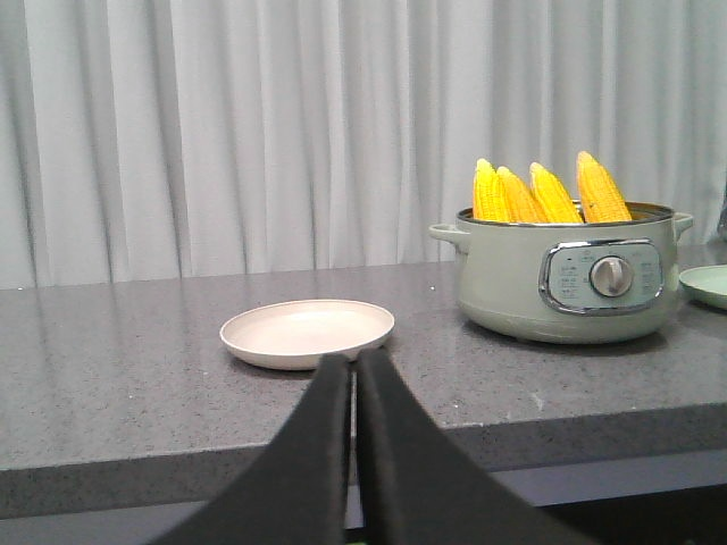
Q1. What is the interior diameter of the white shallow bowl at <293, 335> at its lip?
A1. 18.5 cm.

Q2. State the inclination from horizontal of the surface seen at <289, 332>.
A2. 3°.

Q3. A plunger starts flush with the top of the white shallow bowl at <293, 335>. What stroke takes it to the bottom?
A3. 2.0 cm.

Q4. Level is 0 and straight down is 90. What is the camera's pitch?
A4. 13°.

